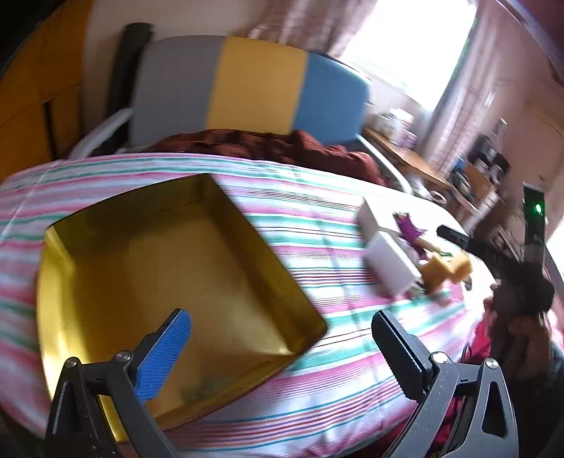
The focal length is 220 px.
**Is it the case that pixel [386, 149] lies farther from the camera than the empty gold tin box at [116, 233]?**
yes

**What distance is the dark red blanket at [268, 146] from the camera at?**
30.7 inches

